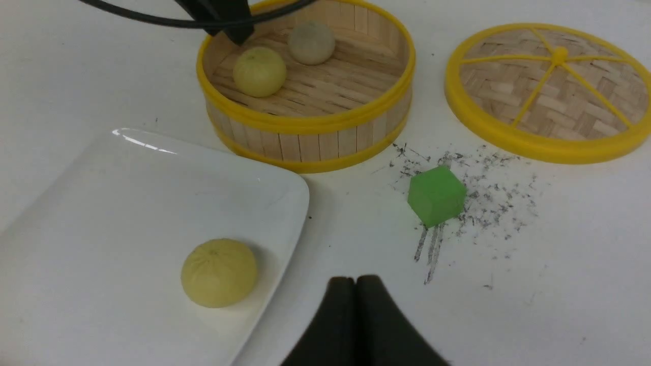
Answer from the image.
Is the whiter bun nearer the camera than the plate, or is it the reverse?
I'd say the plate.
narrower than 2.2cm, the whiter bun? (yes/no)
No.
